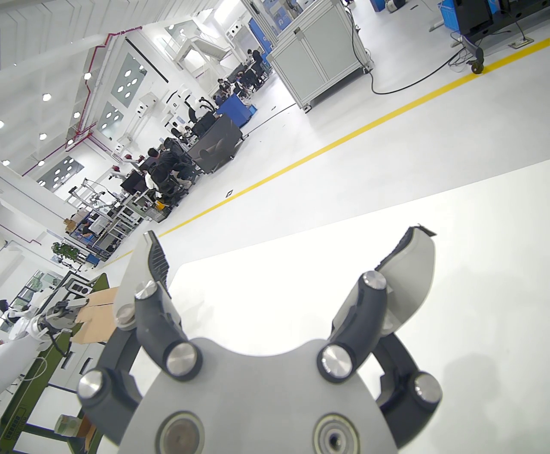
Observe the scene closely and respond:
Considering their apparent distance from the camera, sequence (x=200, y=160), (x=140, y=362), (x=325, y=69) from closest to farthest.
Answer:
(x=140, y=362), (x=325, y=69), (x=200, y=160)

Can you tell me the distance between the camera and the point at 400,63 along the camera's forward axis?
1939mm

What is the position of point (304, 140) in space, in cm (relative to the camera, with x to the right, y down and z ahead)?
(43.8, -90.5, 228.5)

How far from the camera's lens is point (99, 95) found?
491.8cm

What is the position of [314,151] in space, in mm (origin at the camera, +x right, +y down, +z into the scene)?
(476, -670, 1979)

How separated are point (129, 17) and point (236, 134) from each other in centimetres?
332.4

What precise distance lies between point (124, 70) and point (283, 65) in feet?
15.47

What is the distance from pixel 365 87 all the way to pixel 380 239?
97.25 inches

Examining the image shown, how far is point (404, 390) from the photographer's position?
0.06 m

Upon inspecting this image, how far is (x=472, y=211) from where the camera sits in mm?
264

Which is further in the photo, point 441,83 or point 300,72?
point 300,72

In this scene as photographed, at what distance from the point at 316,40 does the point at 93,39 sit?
425.3 centimetres

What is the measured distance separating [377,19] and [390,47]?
6.967 feet

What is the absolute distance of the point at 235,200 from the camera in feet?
8.12

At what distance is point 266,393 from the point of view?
0.05 meters

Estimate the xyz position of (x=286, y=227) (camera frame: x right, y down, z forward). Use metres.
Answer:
(0.151, 0.054, 1.549)

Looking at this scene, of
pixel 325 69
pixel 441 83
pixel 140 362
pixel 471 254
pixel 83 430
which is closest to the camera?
pixel 471 254

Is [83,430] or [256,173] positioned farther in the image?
[256,173]

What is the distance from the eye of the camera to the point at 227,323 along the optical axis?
46.0 cm

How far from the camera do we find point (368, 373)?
9.48 inches

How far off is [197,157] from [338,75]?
2219mm

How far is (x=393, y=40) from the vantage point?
2.41 metres

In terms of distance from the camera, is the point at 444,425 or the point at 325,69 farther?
the point at 325,69
